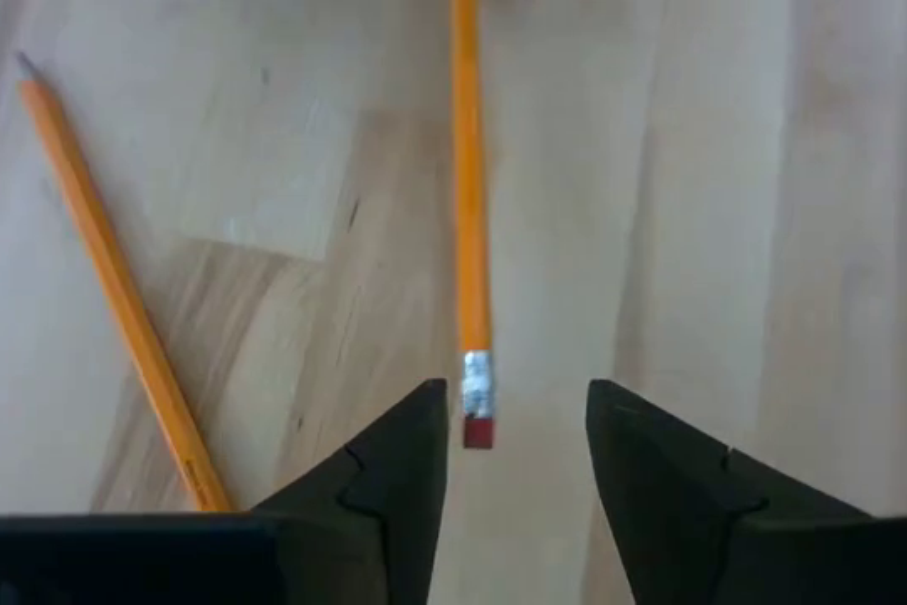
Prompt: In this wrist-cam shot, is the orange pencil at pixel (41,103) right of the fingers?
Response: no

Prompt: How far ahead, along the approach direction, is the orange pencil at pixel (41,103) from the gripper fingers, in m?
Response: About 0.06 m along the axis.

